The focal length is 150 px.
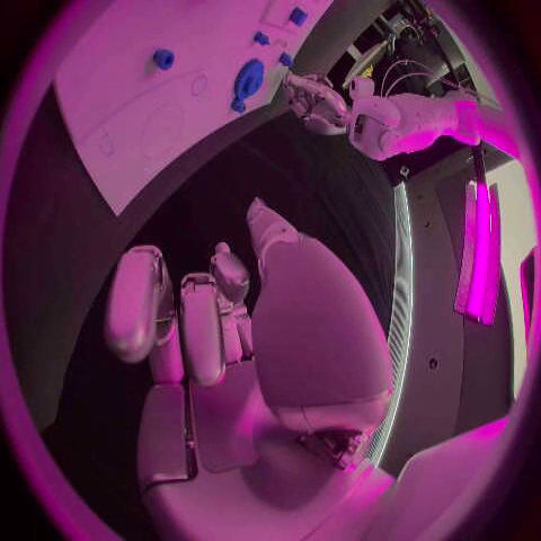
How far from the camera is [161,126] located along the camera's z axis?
124 millimetres

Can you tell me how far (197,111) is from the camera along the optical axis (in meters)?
0.156

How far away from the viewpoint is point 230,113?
0.224 m

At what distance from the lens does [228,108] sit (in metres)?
0.208

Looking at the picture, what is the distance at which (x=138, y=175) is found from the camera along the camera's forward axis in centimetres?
14.0
